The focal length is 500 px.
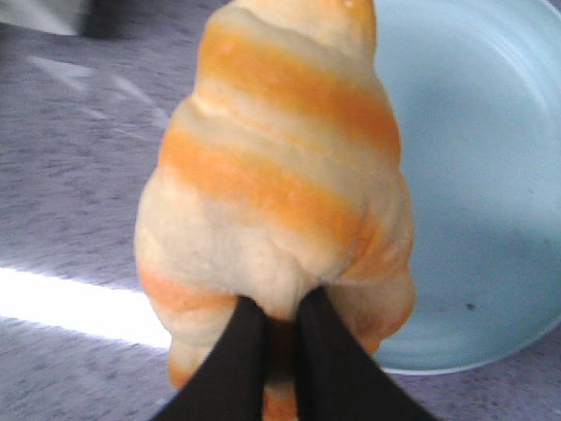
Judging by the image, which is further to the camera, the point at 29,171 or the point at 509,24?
the point at 29,171

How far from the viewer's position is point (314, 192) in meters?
0.114

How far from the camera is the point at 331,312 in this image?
0.332 feet

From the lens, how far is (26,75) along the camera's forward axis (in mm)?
270

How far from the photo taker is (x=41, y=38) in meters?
0.270

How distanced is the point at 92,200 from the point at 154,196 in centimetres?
16.0

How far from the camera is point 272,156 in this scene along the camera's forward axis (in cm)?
11.7

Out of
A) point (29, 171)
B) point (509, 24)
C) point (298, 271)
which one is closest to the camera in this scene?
point (298, 271)

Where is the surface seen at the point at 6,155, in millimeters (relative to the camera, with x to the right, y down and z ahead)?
(-144, -29, 269)

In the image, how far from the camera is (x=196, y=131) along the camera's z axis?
12.1cm

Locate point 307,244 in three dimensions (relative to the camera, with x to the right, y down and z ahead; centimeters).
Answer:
(0.6, 0.7, 11.2)

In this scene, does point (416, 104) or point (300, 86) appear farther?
point (416, 104)

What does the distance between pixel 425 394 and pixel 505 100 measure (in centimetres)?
15.6

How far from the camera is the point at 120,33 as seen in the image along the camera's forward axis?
0.887 feet

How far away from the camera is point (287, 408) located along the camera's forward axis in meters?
0.119

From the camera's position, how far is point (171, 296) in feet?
0.397

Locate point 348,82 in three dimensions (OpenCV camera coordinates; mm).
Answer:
(16, -31, 122)

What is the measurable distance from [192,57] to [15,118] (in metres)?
0.099

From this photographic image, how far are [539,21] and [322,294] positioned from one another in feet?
0.671

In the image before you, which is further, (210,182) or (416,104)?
(416,104)

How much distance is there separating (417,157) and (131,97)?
15.5 centimetres

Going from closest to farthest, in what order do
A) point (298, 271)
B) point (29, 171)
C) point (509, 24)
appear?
point (298, 271) < point (509, 24) < point (29, 171)

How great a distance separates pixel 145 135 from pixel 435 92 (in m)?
0.155
